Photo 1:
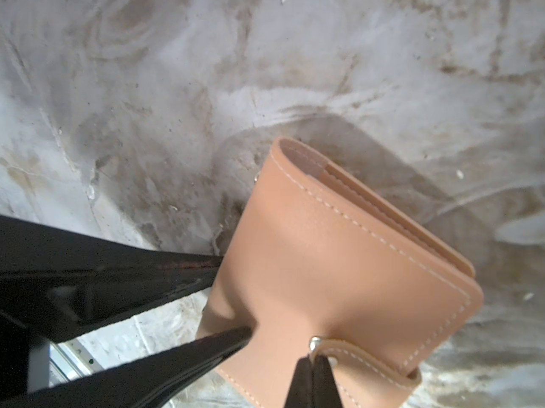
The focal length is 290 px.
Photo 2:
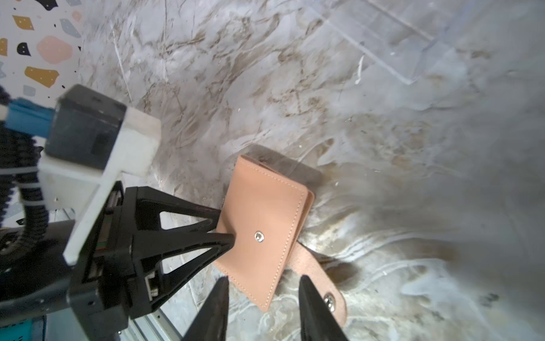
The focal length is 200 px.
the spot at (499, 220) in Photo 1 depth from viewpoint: 0.075 meters
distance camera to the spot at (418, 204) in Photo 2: 0.129 meters
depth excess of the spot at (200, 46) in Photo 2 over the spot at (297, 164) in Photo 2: 0.064 meters
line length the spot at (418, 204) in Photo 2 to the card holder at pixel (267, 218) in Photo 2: 0.103 meters
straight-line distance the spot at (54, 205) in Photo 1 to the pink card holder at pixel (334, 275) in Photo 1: 0.204 meters
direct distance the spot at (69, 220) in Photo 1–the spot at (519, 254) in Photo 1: 0.241 meters
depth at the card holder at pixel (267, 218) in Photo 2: 0.167 meters
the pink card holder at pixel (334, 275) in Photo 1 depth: 0.085 meters
